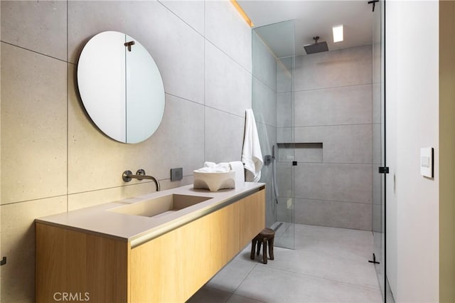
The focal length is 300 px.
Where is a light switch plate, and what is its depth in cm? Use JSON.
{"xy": [426, 161], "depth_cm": 119.1}
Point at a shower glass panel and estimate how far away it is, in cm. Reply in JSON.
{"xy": [275, 123], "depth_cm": 307.5}
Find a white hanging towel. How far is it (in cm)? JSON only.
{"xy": [252, 149], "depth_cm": 287.4}
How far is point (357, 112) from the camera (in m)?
3.542
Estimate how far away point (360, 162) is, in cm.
353.0
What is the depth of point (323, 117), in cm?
370.8
